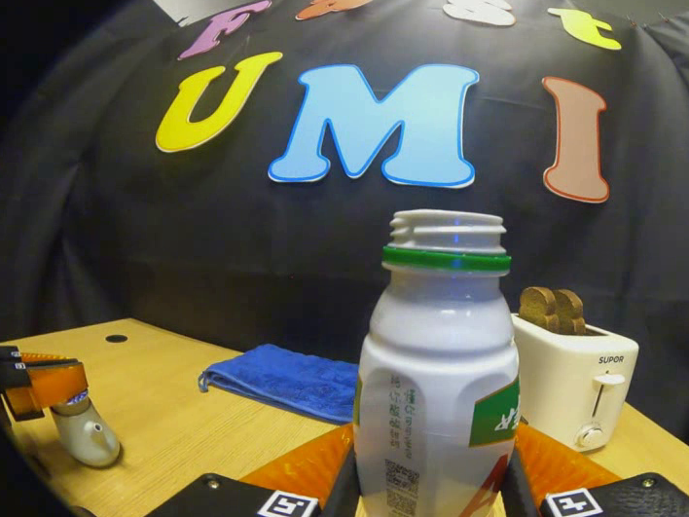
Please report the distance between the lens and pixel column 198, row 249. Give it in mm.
About 572 millimetres

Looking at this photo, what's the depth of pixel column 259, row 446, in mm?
About 272 millimetres

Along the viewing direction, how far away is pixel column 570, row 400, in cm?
About 20.4 centimetres

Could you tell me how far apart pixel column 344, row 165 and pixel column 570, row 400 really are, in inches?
About 18.8 inches

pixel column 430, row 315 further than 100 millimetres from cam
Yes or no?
No

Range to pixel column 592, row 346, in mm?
About 205 millimetres

